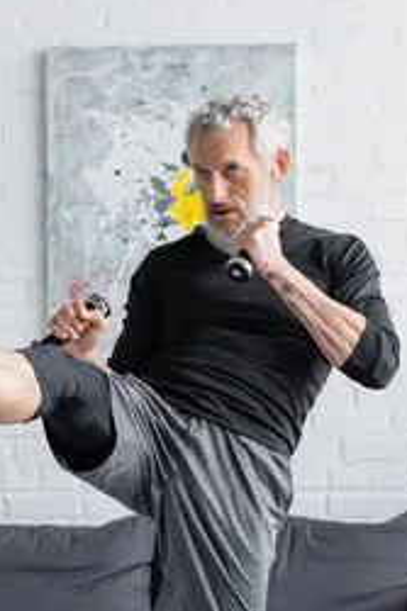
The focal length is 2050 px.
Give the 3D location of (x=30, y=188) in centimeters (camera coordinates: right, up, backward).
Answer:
(-56, 37, -660)

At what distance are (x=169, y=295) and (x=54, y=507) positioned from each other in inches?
116

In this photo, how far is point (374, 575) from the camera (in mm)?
6075

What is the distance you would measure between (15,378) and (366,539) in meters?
3.18

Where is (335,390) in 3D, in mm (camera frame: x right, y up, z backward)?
(418, -271, -6529)

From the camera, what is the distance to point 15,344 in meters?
6.61

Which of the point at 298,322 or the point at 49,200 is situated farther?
the point at 49,200

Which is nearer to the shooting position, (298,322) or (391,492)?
(298,322)

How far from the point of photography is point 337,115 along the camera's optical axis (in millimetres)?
6554

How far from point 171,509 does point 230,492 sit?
0.36 ft

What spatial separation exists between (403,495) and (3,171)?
165 centimetres

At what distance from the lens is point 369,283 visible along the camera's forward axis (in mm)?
3689

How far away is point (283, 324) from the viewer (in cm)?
371

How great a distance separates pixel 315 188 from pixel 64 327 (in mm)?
3141

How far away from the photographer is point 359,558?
6116mm

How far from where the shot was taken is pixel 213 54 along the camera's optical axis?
654 centimetres

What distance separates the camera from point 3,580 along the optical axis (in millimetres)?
6105

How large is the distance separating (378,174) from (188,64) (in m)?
0.69

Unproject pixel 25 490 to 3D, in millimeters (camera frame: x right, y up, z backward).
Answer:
(-575, -598, -6590)

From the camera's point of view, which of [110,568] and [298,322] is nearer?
[298,322]

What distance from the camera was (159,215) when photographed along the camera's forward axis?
21.3 ft
